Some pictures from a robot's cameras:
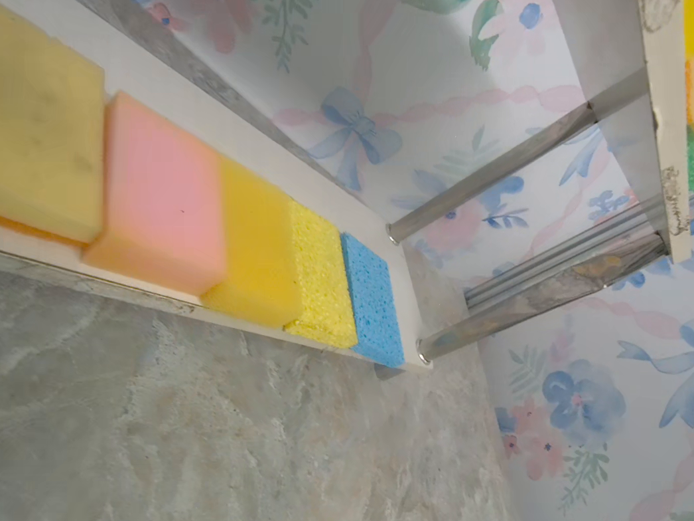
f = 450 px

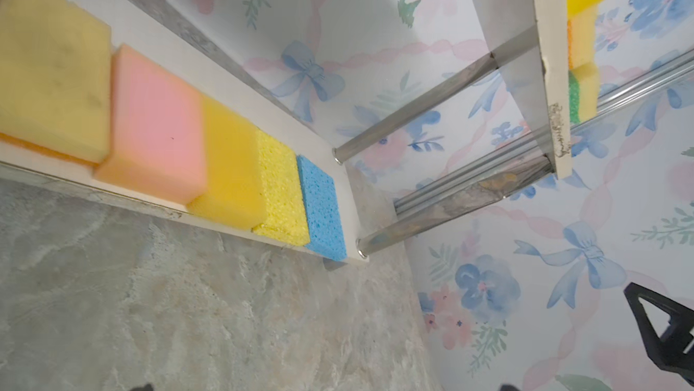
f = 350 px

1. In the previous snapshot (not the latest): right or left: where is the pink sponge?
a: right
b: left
b
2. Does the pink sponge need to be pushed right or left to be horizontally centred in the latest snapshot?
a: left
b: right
b
